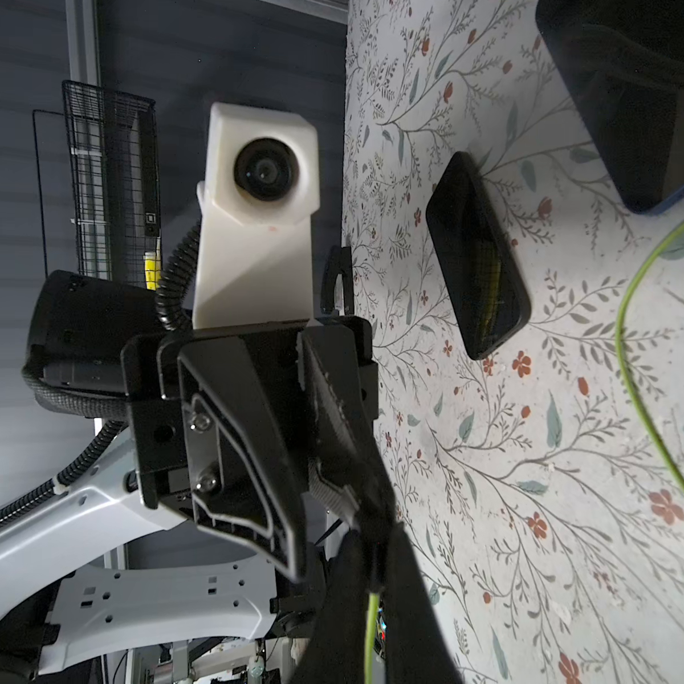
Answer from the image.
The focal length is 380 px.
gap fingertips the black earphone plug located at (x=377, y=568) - 14 mm
